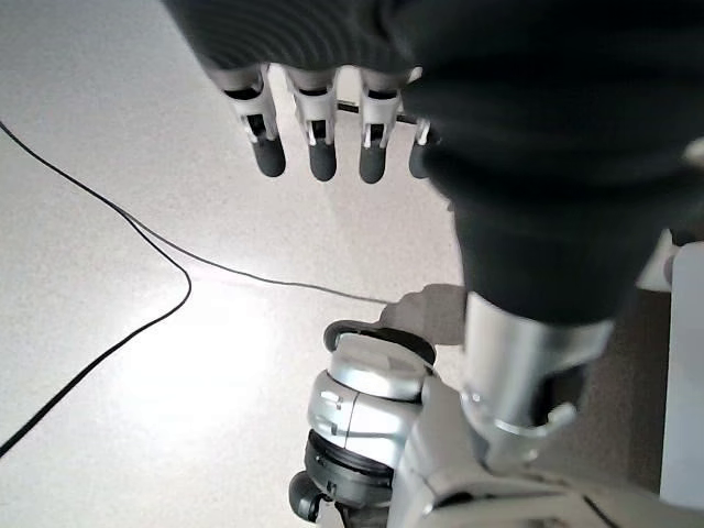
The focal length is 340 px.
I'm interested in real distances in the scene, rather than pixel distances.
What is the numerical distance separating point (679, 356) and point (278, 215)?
0.662 m

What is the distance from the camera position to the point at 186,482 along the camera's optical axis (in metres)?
0.547

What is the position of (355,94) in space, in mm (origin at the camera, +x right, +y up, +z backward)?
(15, 360, -618)

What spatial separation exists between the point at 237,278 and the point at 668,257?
0.707 metres

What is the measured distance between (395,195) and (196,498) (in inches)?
24.27

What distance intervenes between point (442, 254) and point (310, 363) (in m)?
0.308

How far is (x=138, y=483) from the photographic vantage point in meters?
0.546

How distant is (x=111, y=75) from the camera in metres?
0.657

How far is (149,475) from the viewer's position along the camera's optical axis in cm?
54.8

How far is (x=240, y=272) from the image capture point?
603 millimetres

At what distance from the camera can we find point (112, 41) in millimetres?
670

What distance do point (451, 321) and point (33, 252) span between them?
745 mm

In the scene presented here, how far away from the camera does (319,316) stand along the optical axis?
23.44 inches

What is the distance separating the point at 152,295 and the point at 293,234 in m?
0.265

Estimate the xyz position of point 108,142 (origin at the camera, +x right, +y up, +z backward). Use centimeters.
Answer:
(-44.5, 27.9, -63.4)

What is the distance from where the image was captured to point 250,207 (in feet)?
2.043

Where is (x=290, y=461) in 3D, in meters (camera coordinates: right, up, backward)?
(-0.093, -0.277, -0.556)

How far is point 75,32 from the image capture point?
670 mm
